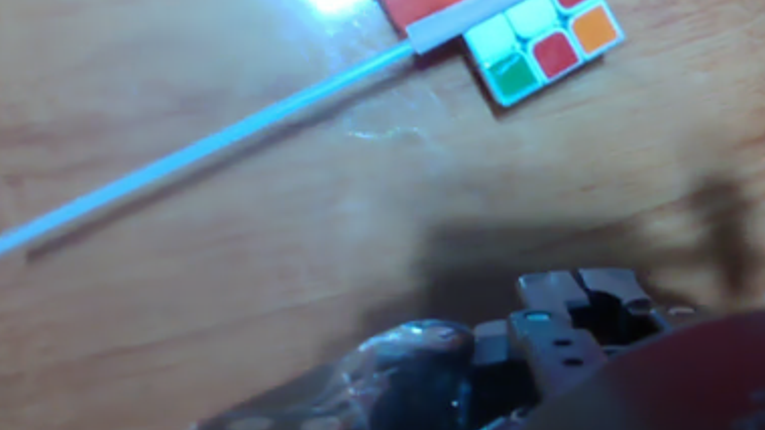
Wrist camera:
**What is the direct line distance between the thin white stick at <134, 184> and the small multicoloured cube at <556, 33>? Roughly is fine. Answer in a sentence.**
The thin white stick at <134, 184> and the small multicoloured cube at <556, 33> sit about 0.20 m from each other.

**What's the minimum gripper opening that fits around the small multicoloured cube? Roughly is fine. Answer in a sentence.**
The width of the small multicoloured cube is 0.03 m.

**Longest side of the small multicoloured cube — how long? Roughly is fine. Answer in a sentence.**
The longest measurement of the small multicoloured cube is around 0.05 m.

